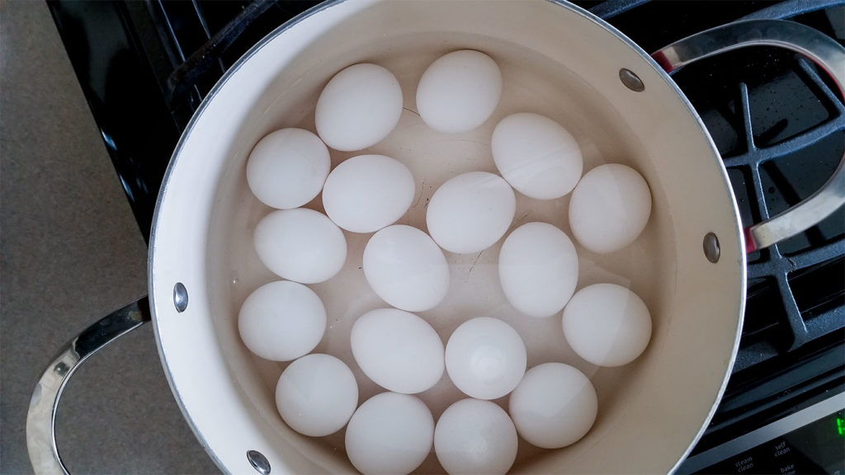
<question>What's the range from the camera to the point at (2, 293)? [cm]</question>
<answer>56.2 cm</answer>
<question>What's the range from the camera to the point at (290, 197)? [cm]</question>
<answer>48.2 cm</answer>
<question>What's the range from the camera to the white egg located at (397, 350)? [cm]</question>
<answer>46.6 cm</answer>
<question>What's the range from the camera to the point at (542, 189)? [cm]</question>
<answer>48.6 cm</answer>
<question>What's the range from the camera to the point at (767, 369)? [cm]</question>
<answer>43.7 cm</answer>
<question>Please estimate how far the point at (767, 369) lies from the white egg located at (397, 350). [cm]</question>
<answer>19.3 cm</answer>
